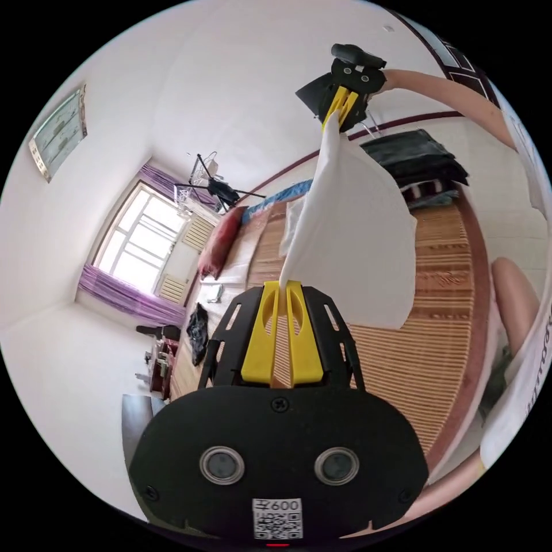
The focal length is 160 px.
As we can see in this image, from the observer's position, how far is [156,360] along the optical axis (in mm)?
1959

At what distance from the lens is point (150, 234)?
3829 millimetres

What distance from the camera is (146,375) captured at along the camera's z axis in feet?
6.237

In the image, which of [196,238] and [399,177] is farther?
[196,238]

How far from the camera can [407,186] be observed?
1.470 ft

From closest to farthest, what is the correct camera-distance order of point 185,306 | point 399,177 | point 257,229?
point 399,177
point 257,229
point 185,306

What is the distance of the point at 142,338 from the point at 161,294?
1.399 meters

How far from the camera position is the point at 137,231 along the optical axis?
3539mm

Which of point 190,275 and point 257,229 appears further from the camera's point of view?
point 190,275

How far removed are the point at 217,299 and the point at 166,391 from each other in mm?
1931

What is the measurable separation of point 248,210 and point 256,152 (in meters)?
2.445

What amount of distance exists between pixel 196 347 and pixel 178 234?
422.7 cm

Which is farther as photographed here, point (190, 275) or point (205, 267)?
point (190, 275)

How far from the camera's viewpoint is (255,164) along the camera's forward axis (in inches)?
131.70

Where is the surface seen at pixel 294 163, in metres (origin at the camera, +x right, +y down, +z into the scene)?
(0.338, -2.680, 3.128)

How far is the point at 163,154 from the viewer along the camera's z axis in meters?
3.019

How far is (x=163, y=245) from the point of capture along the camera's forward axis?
413.8 cm

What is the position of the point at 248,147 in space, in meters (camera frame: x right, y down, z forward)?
(-0.697, -2.980, 2.856)

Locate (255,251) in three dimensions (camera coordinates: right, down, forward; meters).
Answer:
(-0.197, -0.239, 1.289)

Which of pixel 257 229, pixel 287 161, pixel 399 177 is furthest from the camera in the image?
pixel 287 161

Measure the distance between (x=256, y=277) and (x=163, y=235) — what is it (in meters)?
4.683

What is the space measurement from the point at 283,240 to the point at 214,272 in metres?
0.993

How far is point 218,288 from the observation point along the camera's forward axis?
154.8cm
